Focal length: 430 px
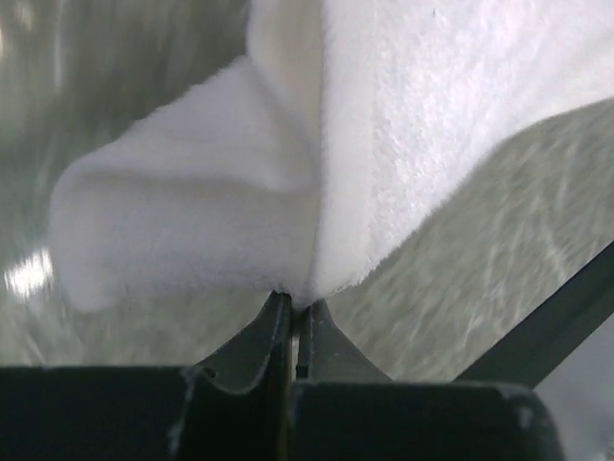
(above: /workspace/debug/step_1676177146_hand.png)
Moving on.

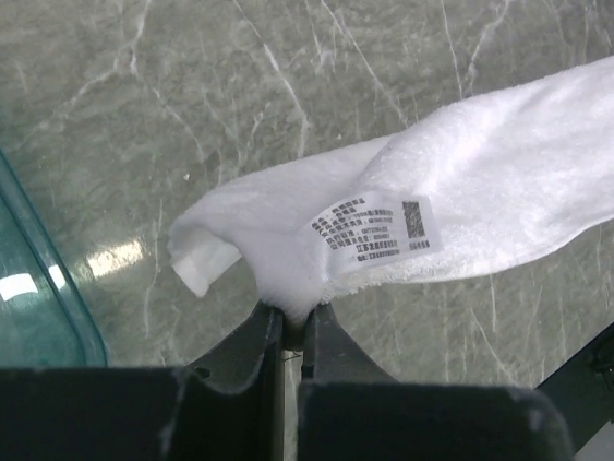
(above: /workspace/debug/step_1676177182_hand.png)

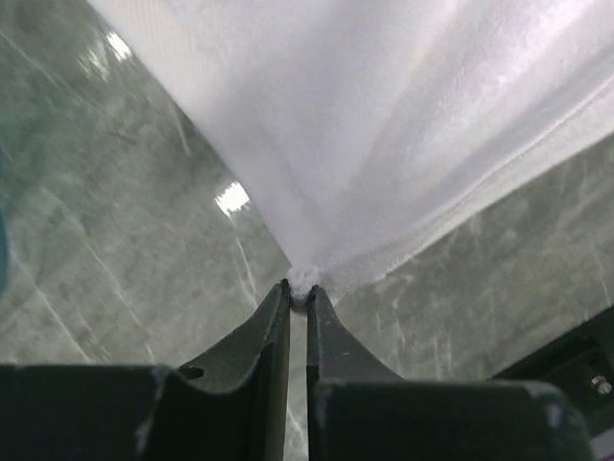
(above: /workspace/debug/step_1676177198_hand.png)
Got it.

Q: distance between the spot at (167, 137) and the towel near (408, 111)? around 10.9 cm
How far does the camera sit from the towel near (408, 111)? around 18.7 cm
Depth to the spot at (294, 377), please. around 8.3 cm
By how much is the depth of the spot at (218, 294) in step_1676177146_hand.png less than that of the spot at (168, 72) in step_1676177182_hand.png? 18.9 cm
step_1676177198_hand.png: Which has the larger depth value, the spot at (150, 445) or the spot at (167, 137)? the spot at (167, 137)
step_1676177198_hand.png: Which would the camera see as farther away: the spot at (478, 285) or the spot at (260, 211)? the spot at (478, 285)
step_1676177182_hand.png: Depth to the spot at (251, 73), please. around 46.9 cm
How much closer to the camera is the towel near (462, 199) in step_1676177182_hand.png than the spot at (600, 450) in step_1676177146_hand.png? 52.0 cm
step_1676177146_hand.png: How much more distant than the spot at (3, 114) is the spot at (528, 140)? around 15.6 cm
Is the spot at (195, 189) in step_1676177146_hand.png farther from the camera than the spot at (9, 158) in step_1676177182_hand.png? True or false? false
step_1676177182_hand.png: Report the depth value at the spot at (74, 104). around 40.5 cm
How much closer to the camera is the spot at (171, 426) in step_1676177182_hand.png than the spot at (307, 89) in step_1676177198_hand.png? 15.2 cm
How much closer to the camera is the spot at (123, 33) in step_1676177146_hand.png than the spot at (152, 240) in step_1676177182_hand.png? 23.2 cm
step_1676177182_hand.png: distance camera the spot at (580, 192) around 19.4 cm
